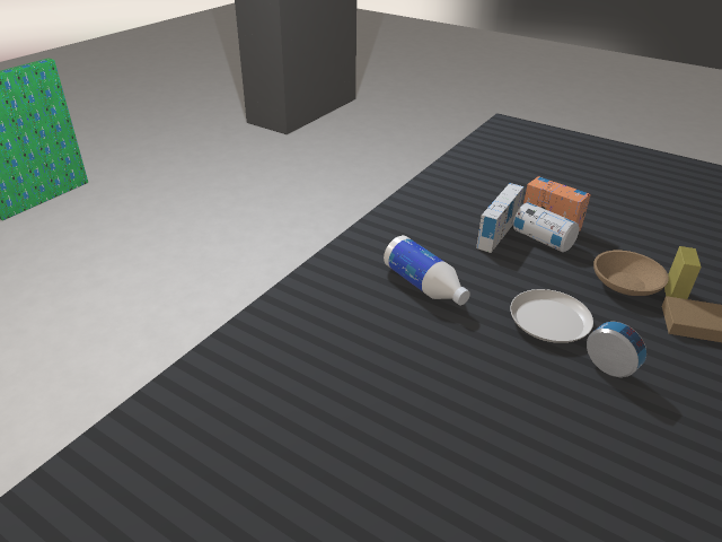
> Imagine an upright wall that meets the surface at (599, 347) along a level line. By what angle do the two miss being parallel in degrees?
0°
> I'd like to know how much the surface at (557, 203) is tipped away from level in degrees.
90°
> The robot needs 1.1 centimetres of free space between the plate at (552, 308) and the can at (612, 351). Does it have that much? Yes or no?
yes
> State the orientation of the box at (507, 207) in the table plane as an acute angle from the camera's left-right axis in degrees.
59°
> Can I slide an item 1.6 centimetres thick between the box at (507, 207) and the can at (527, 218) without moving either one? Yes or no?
no
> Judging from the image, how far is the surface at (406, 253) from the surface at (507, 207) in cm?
26.2 centimetres
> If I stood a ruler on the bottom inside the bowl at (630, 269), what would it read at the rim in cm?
3.0 centimetres
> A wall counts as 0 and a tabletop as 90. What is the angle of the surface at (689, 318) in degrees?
90°
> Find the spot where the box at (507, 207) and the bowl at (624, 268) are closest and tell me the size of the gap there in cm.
19.4 centimetres
